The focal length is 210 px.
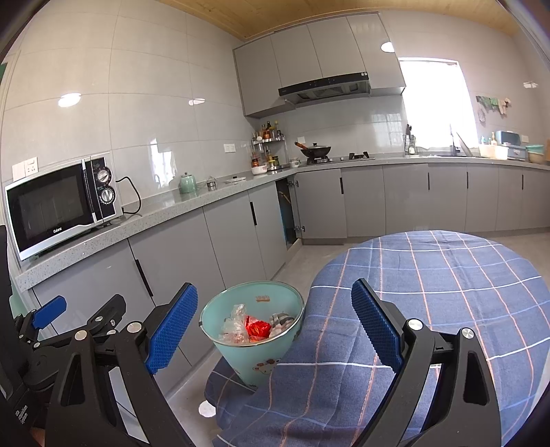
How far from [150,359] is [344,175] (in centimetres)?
191.2

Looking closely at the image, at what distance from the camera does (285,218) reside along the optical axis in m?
2.074

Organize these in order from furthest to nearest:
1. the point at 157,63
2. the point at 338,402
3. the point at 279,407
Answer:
the point at 157,63
the point at 279,407
the point at 338,402

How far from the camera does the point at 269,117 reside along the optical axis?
2407 millimetres

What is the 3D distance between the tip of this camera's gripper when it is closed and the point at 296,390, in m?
0.243

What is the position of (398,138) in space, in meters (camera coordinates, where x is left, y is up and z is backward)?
(-1.383, 0.956, -1.885)

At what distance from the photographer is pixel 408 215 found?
1.623 meters

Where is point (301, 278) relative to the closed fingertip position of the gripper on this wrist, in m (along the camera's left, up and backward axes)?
(-0.227, -0.366, -1.456)

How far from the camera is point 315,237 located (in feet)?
6.852

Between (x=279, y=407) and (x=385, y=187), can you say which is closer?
(x=279, y=407)

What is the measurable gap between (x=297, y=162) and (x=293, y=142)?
48.5cm

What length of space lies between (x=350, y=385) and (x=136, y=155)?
149.0cm

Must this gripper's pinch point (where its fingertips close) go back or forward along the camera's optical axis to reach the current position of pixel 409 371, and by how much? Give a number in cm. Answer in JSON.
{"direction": "back", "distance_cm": 8.3}

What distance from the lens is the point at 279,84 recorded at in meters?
1.910

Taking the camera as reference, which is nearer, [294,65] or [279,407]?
[279,407]

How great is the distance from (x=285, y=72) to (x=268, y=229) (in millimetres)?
1699

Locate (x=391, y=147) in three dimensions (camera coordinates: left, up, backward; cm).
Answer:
(-131.3, 85.8, -195.6)

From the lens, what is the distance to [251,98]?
6.857ft

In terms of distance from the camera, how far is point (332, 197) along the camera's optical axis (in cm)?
188.1

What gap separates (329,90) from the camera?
185.7 centimetres

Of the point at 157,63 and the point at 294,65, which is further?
the point at 294,65

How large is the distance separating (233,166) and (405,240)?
1824 mm

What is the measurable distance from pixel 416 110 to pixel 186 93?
7.663 feet

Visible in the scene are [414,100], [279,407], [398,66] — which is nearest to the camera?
[279,407]

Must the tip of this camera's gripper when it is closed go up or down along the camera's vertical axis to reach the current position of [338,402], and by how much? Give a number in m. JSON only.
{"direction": "down", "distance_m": 0.180}

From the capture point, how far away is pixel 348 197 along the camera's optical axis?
1818 millimetres

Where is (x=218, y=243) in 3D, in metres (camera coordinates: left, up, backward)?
(0.263, -0.089, -1.017)
